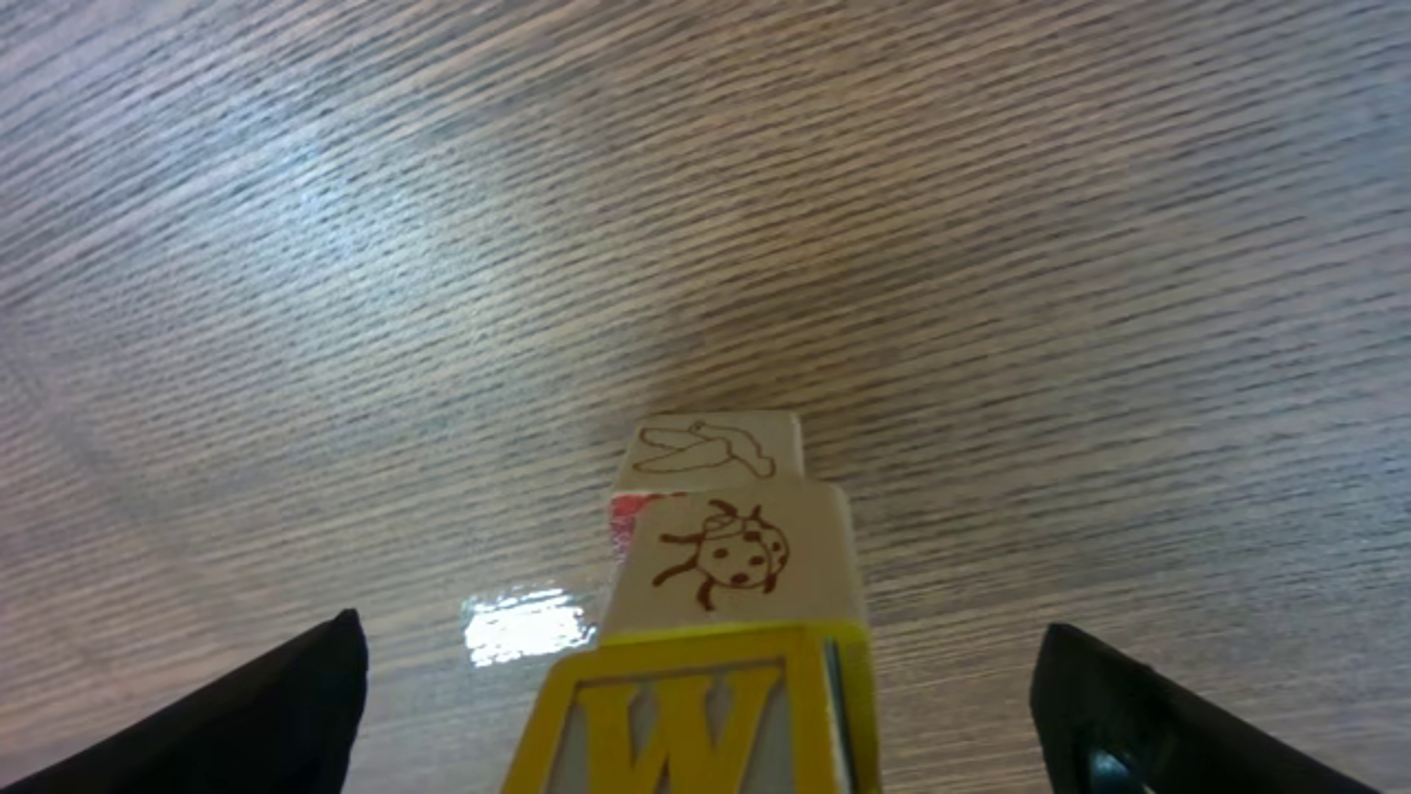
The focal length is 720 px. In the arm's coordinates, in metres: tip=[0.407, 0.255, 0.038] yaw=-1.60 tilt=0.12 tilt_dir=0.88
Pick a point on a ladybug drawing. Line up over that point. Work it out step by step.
Ladybug drawing: at (741, 543)
Going straight down, the gripper lands at: (722, 490)
Gap right in the image ≈ 0.005 m
Gap up in the image ≈ 0.018 m, after correcting for the viewing angle (in raw pixels, the point is below the landing spot)
Image right, in the arm's axes = (cos(yaw), sin(yaw)) = (cos(-1.60), sin(-1.60)) = (-0.029, -1.000)
Image up, in the arm's axes = (-sin(yaw), cos(yaw)) = (1.000, -0.029)
Move = gap right · image right + gap up · image up = 0.005 · (-0.029, -1.000) + 0.018 · (1.000, -0.029) = (0.018, -0.006) m
Target = tip + move = (0.407, 0.255) + (0.018, -0.006) = (0.425, 0.249) m
Length of the move = √(0.018² + (-0.006)²) = 0.019 m
Lined up already (within 0.02 m)? 0.019 < 0.02, so yes
